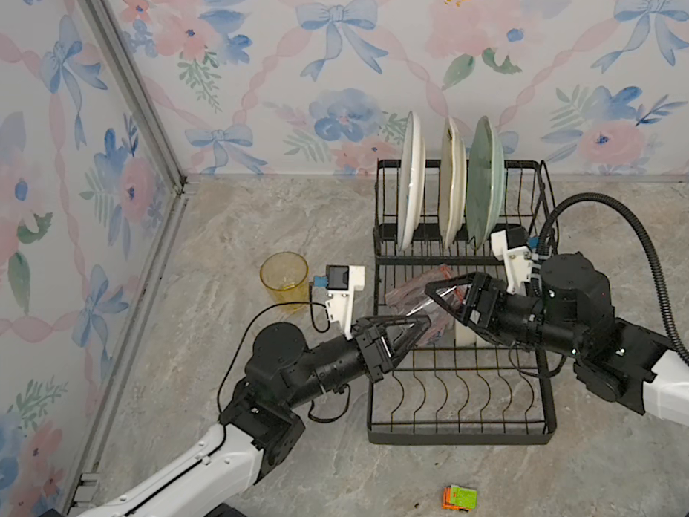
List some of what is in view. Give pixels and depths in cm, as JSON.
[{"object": "small colourful toy cube", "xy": [454, 497], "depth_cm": 79.3}]
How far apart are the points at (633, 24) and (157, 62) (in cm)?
87.8
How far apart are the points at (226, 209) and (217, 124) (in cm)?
17.8
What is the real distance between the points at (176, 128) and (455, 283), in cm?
77.0
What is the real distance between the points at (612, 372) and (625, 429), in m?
0.378
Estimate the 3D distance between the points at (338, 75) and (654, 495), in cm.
88.9
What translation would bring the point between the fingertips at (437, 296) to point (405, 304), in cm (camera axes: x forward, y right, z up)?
0.0, -4.3, -1.1
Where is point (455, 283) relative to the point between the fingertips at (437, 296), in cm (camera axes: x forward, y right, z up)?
-5.7, 1.9, 2.2
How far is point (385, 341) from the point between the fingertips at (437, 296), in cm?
10.3
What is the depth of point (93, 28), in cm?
94.4
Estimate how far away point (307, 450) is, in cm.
85.9
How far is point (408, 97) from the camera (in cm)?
110.8
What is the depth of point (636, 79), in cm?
108.0
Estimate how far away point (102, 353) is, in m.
0.979
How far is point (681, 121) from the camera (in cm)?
115.8
